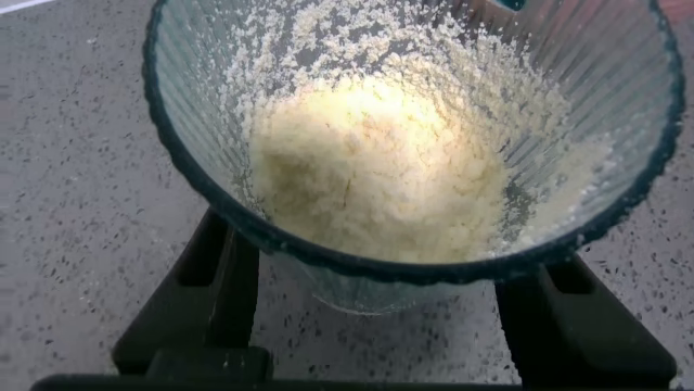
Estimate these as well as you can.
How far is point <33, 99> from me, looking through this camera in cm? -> 23.7 cm
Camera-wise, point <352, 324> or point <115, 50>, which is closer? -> Point <352, 324>
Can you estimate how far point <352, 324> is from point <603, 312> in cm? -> 10.4 cm
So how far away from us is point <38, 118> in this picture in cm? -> 22.9 cm
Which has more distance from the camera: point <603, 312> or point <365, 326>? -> Point <365, 326>
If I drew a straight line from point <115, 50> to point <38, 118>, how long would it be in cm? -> 6.9 cm
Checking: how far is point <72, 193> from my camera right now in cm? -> 20.3 cm
